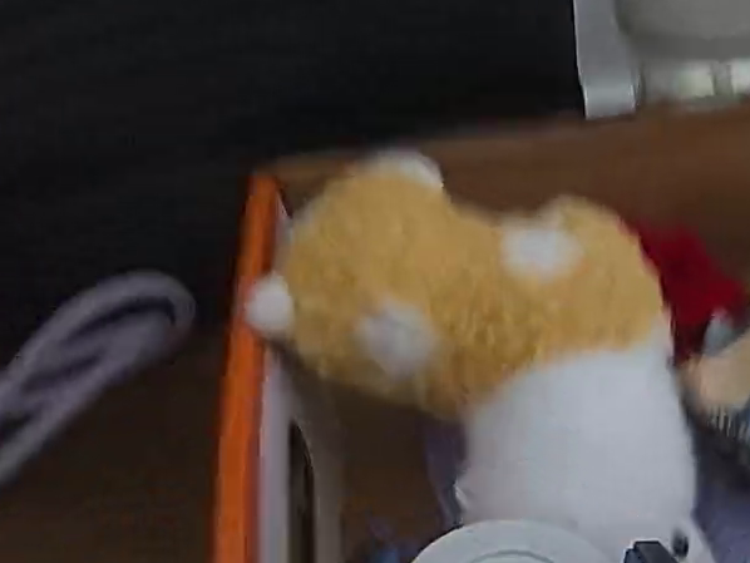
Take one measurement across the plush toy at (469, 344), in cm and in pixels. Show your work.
Real size: about 10.8 cm
Edge pixels: (260, 283), (682, 407)
Apparent size = sqrt((682 - 260)^2 + (407 - 283)^2) = 440 px
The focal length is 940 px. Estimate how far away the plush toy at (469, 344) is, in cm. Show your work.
Depth = focal length * real size / apparent size = 940 * 10.8 / 440 = 23.1 cm
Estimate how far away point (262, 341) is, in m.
0.225
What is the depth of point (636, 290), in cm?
23.9
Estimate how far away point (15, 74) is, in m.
0.274
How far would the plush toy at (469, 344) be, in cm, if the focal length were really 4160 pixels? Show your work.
Depth = focal length * real size / apparent size = 4160 * 10.8 / 440 = 102.1 cm
